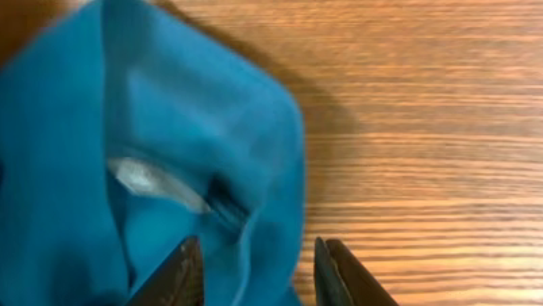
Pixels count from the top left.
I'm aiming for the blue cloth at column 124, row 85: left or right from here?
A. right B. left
B.

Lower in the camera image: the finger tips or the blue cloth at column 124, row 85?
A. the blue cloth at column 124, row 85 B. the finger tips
B.

